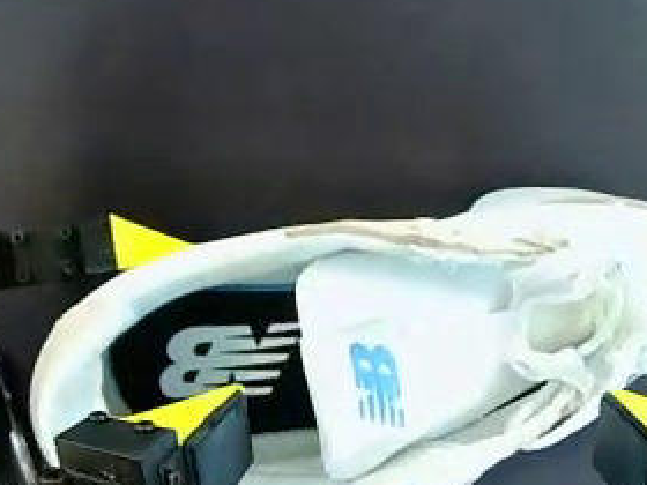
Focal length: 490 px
[INFO] distant one of the dark insole at (220, 356), the spot at (84, 349): The dark insole at (220, 356)
[INFO] closest to lens, the spot at (333, 35) or the spot at (70, 442): The spot at (70, 442)
[INFO] lens-to-spot at (403, 38) distance: 0.23 metres
[INFO] the spot at (246, 38) behind the spot at (618, 451) (depth): 0.14 metres
[INFO] the spot at (410, 199) z distance from camera: 0.23 metres
